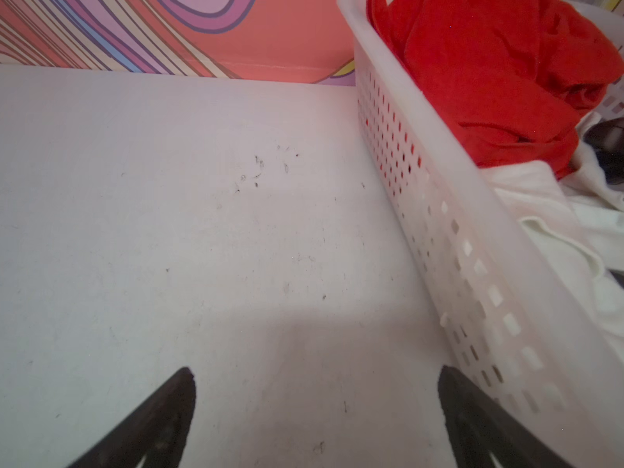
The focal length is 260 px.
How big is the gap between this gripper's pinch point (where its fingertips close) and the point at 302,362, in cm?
5.8

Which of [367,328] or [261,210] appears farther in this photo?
[261,210]

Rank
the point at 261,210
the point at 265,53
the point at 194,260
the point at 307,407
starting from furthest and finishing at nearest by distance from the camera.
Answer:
1. the point at 265,53
2. the point at 261,210
3. the point at 194,260
4. the point at 307,407

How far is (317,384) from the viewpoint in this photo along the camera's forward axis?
144 millimetres

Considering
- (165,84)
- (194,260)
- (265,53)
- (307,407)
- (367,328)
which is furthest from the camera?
(265,53)

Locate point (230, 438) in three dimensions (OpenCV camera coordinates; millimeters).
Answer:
(-39, 93, 129)

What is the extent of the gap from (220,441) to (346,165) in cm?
21.1

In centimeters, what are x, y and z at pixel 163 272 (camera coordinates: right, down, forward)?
(-9.8, 2.4, 17.8)

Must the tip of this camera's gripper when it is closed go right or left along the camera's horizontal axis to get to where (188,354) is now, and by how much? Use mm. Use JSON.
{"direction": "left", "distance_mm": 71}

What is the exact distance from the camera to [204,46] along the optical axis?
13.78 inches

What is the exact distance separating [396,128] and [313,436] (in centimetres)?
16.7

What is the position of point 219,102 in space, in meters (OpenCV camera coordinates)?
(-0.106, -0.142, 0.304)

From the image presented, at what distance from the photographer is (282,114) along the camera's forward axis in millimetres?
297

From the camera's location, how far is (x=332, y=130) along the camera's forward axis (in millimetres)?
284

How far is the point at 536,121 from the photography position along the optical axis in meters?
0.179

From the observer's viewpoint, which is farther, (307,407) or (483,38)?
(483,38)

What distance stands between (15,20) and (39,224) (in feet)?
1.039

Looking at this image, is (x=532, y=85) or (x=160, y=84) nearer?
(x=532, y=85)

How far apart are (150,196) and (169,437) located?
0.182 metres

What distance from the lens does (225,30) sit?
33.8 centimetres

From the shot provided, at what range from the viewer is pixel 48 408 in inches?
5.23

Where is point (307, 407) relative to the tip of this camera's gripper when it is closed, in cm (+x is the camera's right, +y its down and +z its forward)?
(-0.4, 3.5, 4.2)

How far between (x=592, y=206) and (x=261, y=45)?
0.382 meters

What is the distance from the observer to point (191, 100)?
30.3cm

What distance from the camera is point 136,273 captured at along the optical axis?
17.6cm

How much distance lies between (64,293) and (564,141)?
0.354 m

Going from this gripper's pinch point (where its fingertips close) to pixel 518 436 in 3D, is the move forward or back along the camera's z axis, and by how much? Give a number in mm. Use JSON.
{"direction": "back", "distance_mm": 33}
